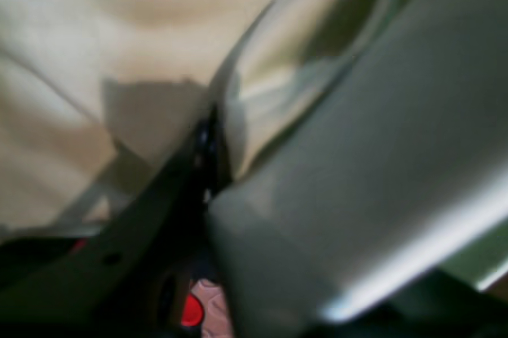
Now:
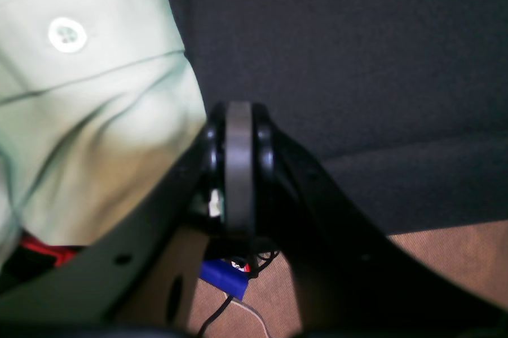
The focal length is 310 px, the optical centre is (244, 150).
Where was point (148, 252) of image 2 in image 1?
on the gripper
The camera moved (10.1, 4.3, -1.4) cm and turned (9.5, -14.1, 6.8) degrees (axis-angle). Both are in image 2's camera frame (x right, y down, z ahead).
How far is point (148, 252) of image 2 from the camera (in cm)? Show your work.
Same point in image 1: it moves with the camera, so can't triangulate
Depth ≈ 5.9 cm
